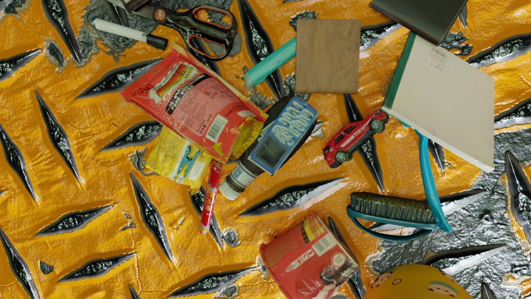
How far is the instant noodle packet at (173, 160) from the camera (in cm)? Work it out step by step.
Endpoints: (154, 146), (204, 175)
Real size ≈ 9.8 cm
Apparent size = sqrt((204 - 154)^2 + (175 - 146)^2) = 58 px
Focal length ≈ 380 px
Distance from the camera = focal length * real size / apparent size = 380 * 9.8 / 58 = 64.2 cm
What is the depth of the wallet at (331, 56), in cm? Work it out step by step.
Endpoints: (328, 19), (328, 93)
Real size ≈ 11.6 cm
Apparent size = 93 - 19 = 74 px
Distance from the camera = focal length * real size / apparent size = 380 * 11.6 / 74 = 59.6 cm
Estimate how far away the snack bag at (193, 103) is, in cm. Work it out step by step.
Endpoints: (148, 70), (247, 147)
Real size ≈ 19.3 cm
Apparent size = sqrt((247 - 148)^2 + (147 - 70)^2) = 125 px
Distance from the camera = focal length * real size / apparent size = 380 * 19.3 / 125 = 58.7 cm
